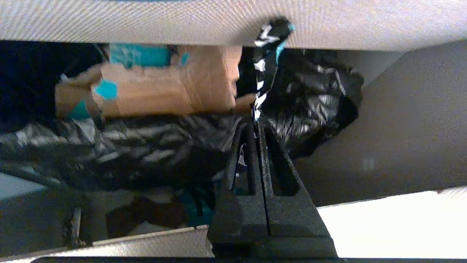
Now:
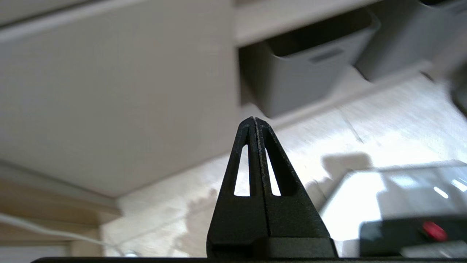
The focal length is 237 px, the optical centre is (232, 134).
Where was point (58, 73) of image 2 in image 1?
out of view
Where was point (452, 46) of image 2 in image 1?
out of view
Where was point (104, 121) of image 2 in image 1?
out of view
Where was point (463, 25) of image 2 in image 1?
out of view
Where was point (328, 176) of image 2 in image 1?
out of view
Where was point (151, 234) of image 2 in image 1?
out of view
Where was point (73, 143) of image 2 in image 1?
out of view
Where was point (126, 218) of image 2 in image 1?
out of view
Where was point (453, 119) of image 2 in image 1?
out of view
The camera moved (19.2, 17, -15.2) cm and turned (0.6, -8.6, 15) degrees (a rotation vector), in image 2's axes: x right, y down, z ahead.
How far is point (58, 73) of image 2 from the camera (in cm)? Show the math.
Match in image 1: out of view, so can't triangulate
Estimated depth ≈ 27.5 cm
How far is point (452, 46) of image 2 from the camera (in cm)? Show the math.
Match in image 1: out of view, so can't triangulate
Estimated depth ≈ 71.1 cm
